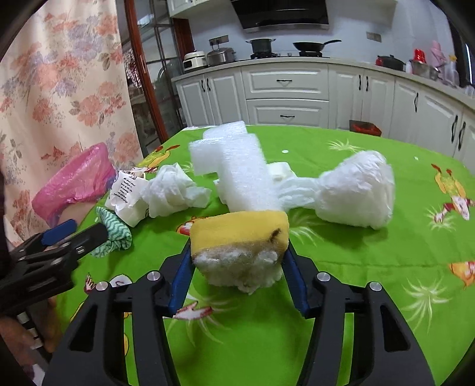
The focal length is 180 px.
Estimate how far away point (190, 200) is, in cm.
20.4
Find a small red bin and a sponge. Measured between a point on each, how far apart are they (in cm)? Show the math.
Small red bin: at (356, 126), depth ≈ 113.1 cm
Sponge: at (236, 248), depth ≈ 9.4 cm
Difference across the image ≈ 108.1 cm
Depth difference = 113.1 - 9.4 = 103.7 cm
Straight-line distance = √(difference across the image² + depth difference²) = √(108.1² + 103.7²) = 149.8 cm
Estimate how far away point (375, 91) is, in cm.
96.6
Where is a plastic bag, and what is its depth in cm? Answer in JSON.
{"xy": [88, 176], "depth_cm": 25.6}
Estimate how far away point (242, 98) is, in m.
1.514
